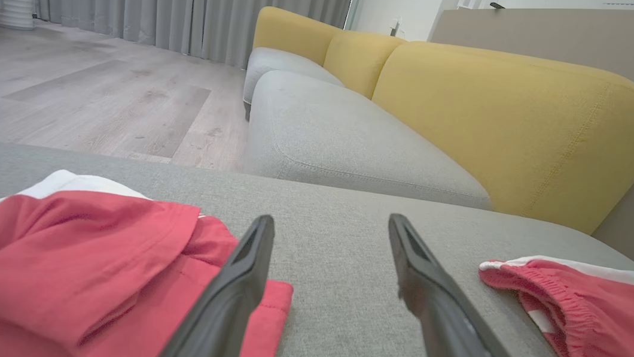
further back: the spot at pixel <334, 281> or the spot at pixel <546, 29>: spot at pixel <546, 29>
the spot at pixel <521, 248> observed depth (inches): 14
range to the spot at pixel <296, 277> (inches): 8
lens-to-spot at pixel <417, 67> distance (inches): 49
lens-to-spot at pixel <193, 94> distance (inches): 75
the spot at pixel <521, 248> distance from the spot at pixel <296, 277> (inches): 12
